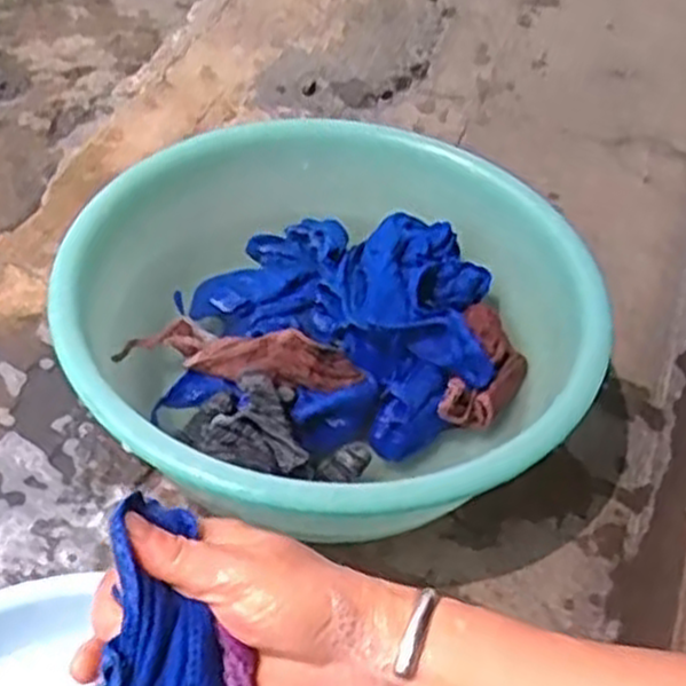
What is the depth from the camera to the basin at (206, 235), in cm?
63.2
